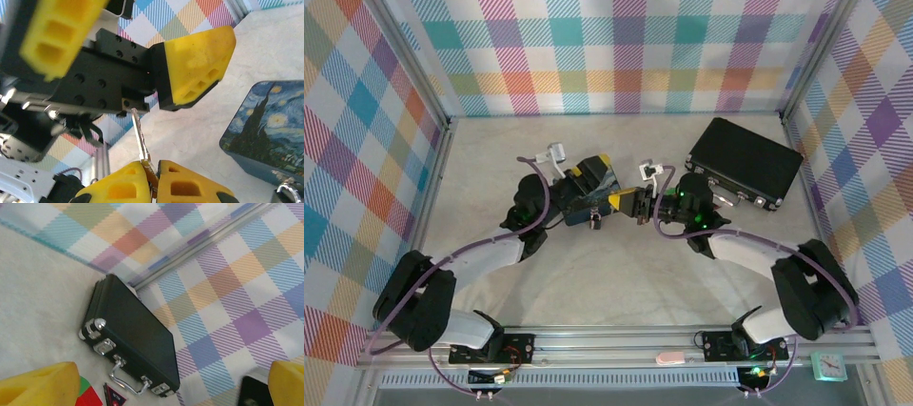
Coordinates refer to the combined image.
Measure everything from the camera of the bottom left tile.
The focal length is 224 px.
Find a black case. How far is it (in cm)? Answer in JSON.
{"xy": [135, 340], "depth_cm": 49.4}
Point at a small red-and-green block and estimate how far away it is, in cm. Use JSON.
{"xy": [87, 402], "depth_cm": 33.6}
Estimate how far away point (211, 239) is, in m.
0.804
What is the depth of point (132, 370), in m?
0.497
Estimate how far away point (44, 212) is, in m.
0.475
